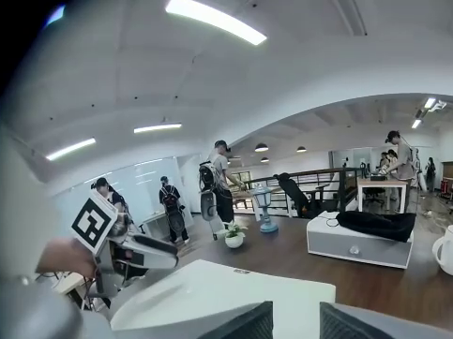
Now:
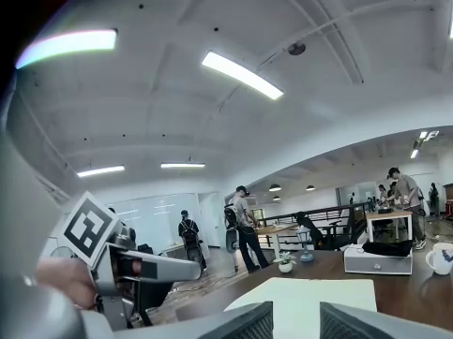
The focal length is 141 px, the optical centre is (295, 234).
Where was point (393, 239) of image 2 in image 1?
[383, 210]
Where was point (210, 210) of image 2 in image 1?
[192, 174]
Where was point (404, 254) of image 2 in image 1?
[400, 236]
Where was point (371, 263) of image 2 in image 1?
[346, 245]
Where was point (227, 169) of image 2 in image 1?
[208, 129]
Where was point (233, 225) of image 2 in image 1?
[209, 187]
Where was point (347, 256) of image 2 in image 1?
[310, 230]
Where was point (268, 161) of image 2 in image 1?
[252, 117]
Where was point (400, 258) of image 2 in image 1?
[391, 243]
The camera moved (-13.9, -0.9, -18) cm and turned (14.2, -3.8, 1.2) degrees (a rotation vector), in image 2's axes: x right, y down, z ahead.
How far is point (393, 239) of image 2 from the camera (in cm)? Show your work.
Match in image 1: (383, 210)
Lens distortion: too large to triangulate
Depth by eye ≈ 297.1 cm
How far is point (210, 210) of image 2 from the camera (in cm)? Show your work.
Match in image 1: (192, 174)
Lens distortion: too large to triangulate
Depth by eye ≈ 464.8 cm
